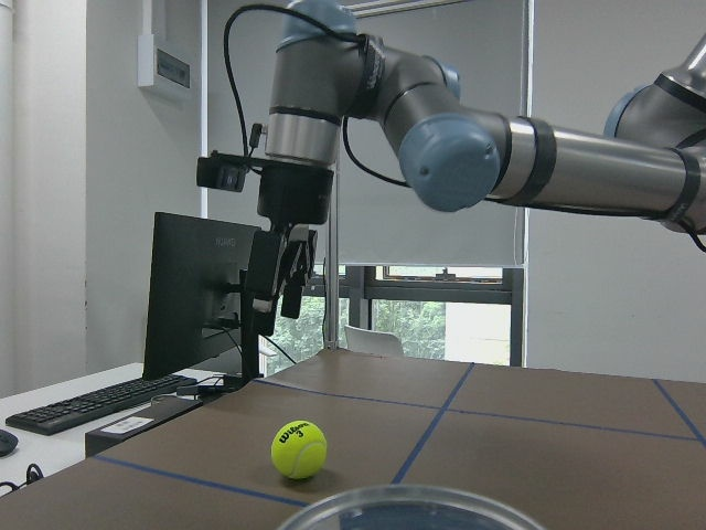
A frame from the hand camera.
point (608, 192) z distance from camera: 21.9 inches
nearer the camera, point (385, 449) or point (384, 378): point (385, 449)
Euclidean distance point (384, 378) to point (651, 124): 27.0 inches
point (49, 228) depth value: 85.0 inches
